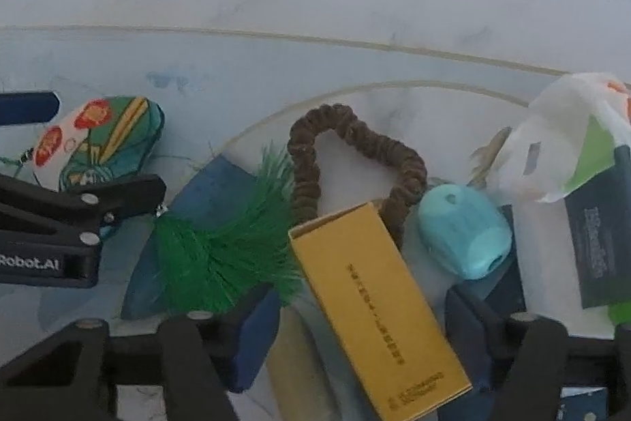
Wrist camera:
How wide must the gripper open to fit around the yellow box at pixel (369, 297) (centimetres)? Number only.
3.0
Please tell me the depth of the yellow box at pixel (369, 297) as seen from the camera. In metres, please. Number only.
0.159
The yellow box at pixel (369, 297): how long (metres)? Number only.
0.072
